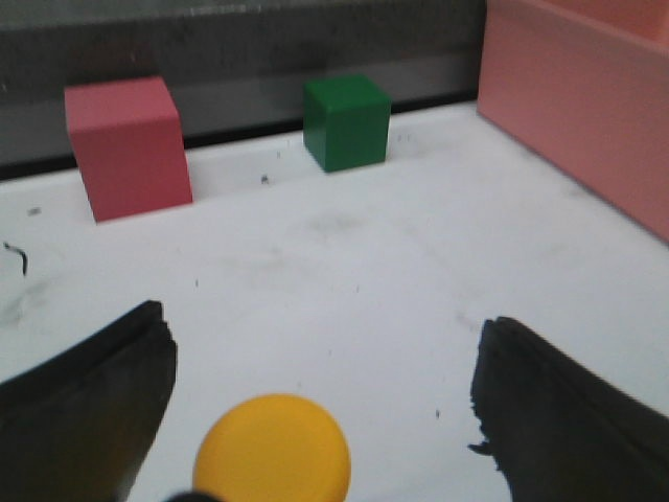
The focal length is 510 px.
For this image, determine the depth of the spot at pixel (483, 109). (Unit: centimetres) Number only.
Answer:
45.1
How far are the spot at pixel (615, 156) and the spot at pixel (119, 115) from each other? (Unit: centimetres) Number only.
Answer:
31.1
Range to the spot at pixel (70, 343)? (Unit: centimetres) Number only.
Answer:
24.8
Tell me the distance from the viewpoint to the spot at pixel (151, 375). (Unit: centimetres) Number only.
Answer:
9.9
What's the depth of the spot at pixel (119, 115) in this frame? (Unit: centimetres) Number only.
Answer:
30.0
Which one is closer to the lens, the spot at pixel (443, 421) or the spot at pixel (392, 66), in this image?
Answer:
spot at pixel (443, 421)
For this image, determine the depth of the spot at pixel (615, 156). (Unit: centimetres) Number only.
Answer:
33.8
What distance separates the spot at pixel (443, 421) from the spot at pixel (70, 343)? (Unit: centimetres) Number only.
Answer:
17.8
